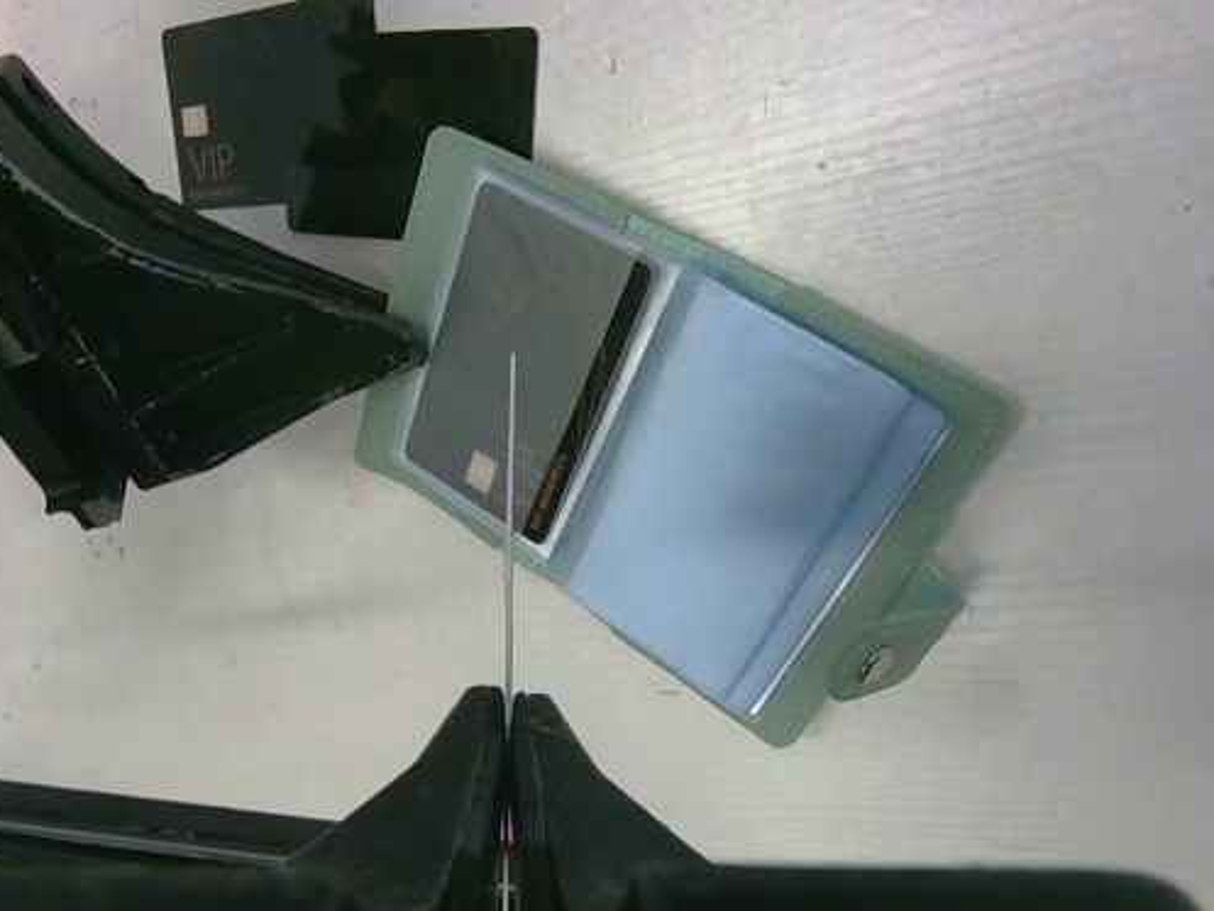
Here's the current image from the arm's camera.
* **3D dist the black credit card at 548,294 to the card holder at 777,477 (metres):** 0.074
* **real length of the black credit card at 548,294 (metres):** 0.081
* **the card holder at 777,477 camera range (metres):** 0.231
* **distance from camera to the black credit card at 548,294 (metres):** 0.244
